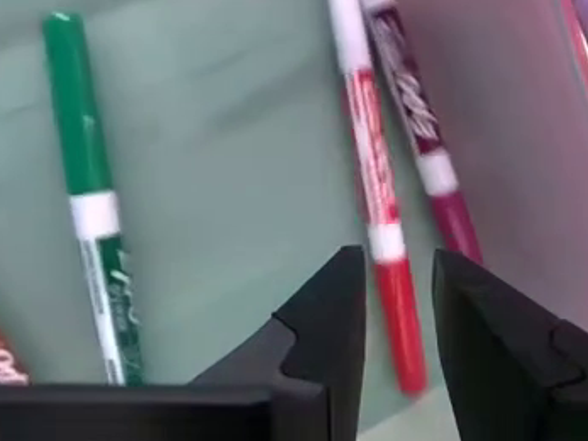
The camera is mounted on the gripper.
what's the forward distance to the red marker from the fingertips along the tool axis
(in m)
0.062 m

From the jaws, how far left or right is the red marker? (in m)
0.006 m left

